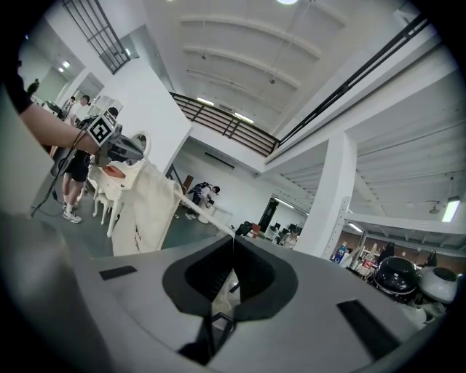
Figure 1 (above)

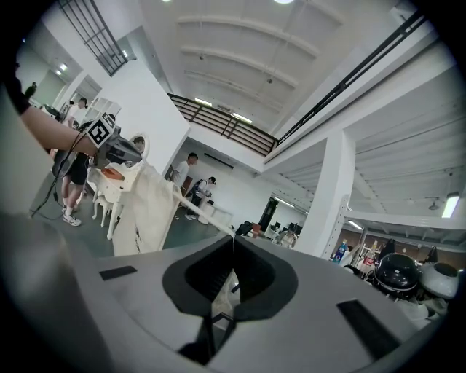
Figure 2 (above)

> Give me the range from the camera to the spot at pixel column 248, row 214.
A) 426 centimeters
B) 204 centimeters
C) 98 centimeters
A
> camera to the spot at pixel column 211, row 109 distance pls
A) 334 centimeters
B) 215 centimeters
A
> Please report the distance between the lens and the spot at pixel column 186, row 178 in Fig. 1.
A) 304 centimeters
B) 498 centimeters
A
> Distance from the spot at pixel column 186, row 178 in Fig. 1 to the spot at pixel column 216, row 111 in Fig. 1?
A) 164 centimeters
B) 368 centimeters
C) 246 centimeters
C
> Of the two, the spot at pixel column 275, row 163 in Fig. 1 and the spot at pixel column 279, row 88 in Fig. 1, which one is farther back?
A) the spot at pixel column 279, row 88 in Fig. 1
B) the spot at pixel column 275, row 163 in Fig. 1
A
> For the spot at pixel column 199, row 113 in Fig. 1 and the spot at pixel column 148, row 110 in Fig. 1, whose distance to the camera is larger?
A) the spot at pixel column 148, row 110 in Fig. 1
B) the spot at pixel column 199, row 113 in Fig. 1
B
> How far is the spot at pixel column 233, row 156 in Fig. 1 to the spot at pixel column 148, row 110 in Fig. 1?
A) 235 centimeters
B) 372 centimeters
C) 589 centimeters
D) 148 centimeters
A
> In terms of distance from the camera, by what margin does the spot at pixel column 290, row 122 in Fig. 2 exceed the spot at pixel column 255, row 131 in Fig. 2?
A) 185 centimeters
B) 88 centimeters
B
